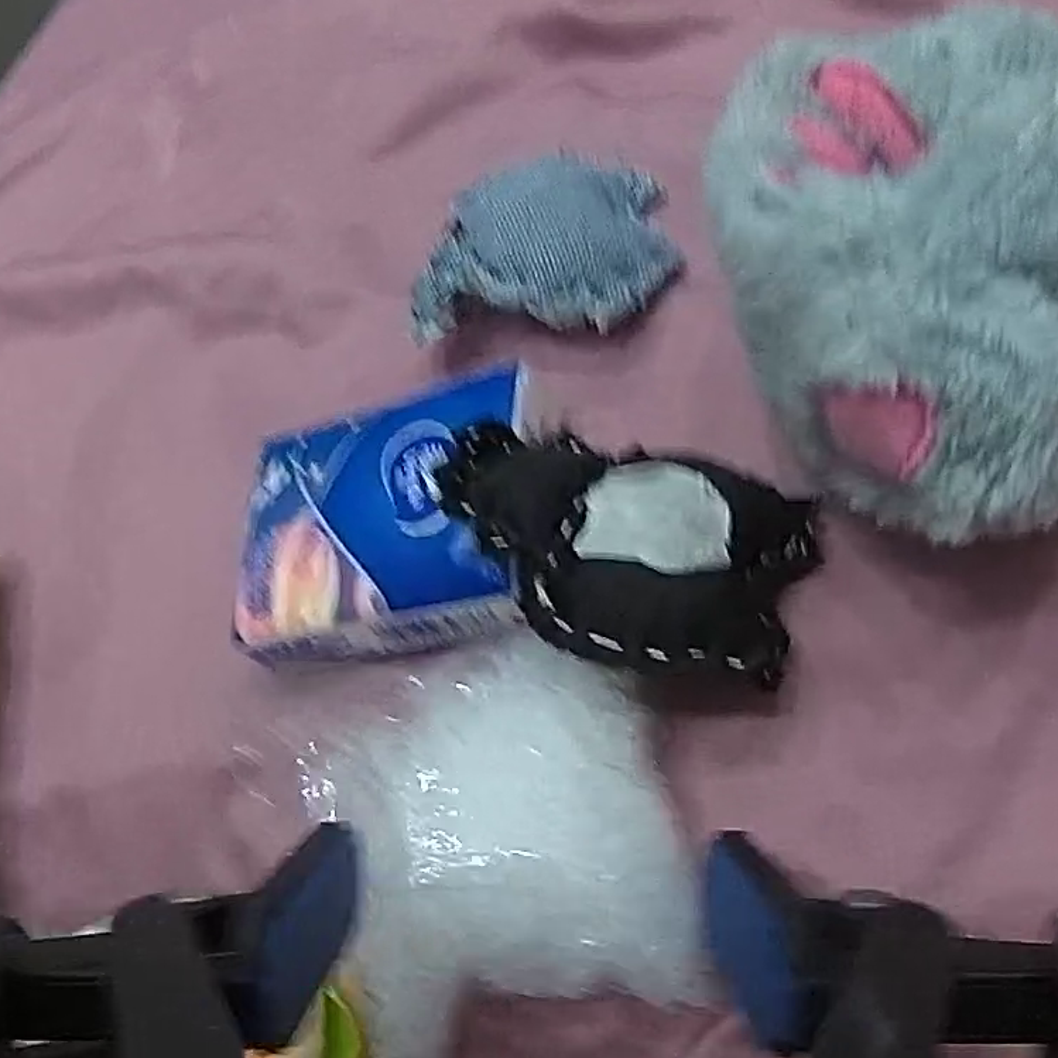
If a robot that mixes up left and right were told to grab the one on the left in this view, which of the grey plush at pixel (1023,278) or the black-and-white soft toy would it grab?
The grey plush.
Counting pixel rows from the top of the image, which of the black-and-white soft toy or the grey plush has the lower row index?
The grey plush.
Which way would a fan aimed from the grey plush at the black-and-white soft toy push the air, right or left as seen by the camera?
Left.
